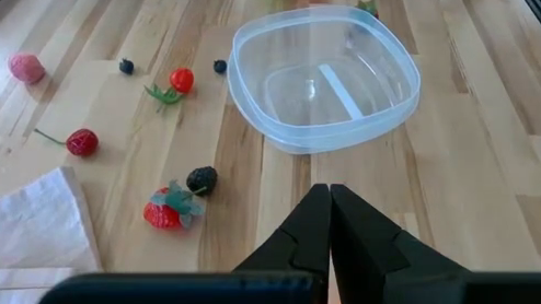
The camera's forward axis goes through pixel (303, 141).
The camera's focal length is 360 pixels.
- What is the position of the blackberry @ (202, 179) relative to the gripper's fingertip point, as x, y, z in centimetres with camera axes x right, y down, z forward?
= (-9.4, 1.3, 18.4)
